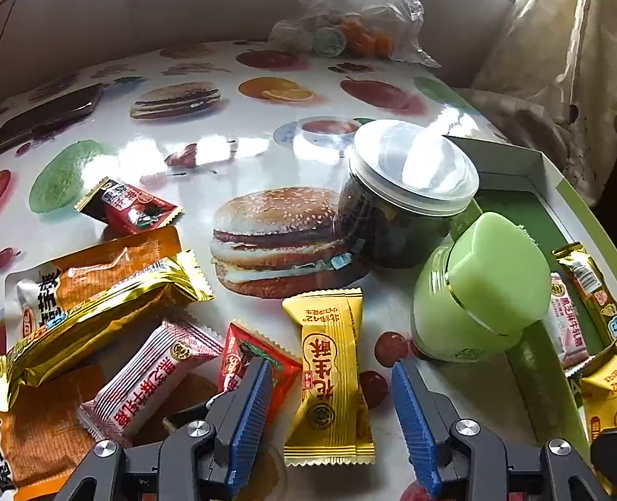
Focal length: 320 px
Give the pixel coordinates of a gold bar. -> <95, 321>
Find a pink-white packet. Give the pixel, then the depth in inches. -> <150, 384>, 4 in
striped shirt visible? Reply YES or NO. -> NO.
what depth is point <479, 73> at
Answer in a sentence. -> The camera sees point <479, 73> at a depth of 22 in.
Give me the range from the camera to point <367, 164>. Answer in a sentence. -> Point <367, 164> appears at a camera distance of 6 in.
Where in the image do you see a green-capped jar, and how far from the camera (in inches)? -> <479, 289>, 4 in
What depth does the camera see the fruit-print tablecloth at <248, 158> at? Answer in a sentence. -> The camera sees the fruit-print tablecloth at <248, 158> at a depth of 9 in.
